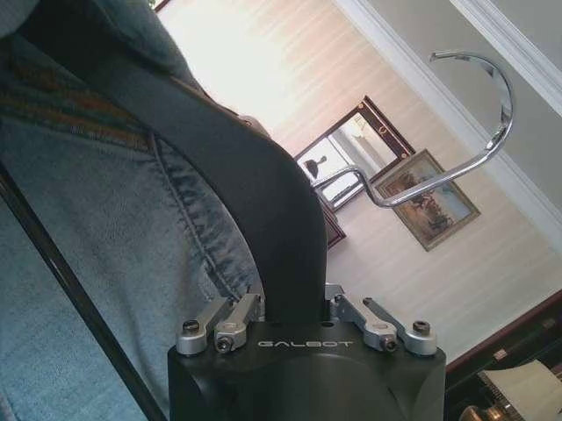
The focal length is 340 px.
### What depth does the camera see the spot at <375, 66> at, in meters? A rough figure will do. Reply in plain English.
Measured from the camera, the spot at <375, 66> is 3.5 metres away.

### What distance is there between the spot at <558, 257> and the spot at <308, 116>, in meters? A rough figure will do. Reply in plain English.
Going straight from the spot at <558, 257> to the spot at <308, 116> covers 2.7 metres.

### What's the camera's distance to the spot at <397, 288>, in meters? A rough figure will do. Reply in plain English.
The spot at <397, 288> has a depth from the camera of 3.4 metres.

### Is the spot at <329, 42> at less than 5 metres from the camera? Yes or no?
Yes.

